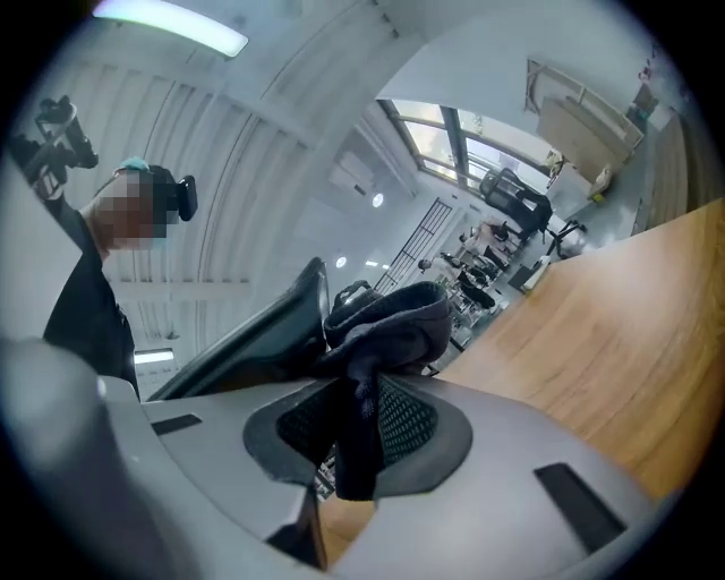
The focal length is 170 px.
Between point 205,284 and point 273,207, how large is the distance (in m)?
1.211

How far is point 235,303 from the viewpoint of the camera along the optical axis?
84.43 inches

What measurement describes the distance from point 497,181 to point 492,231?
11.834 ft

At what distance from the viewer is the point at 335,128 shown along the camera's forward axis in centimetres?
131.7

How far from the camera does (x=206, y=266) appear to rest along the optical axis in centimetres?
153.4

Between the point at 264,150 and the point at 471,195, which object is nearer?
the point at 264,150

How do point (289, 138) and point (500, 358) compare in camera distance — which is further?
point (289, 138)

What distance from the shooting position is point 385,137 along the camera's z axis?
13.078 ft

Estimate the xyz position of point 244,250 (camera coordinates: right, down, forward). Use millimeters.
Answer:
(-1420, -413, 1785)

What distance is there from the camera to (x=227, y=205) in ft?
4.384

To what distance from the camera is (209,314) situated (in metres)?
1.910

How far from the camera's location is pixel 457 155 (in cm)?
330.3

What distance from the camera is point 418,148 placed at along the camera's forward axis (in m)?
4.278

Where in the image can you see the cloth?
[380, 329]

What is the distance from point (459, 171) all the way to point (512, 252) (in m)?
2.763

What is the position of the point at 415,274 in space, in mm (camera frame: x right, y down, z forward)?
(2068, -424, 6560)

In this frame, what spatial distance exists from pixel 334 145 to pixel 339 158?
3373mm

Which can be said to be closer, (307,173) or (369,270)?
(307,173)
